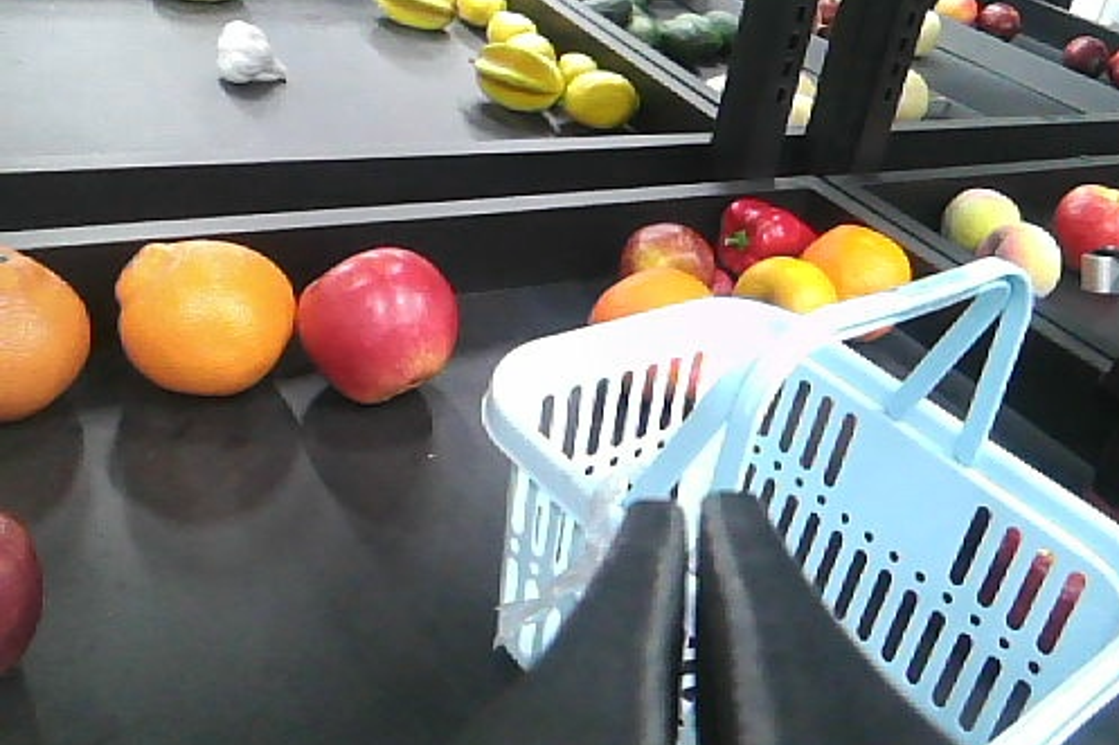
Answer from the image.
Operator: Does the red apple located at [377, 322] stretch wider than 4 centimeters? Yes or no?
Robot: yes
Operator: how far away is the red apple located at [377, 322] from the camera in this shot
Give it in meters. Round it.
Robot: 0.67 meters
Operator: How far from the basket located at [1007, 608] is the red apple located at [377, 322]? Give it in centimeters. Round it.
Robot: 39 centimeters
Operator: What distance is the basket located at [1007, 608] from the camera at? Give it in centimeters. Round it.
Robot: 52 centimeters
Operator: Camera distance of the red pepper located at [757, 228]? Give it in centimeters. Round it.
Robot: 94 centimeters
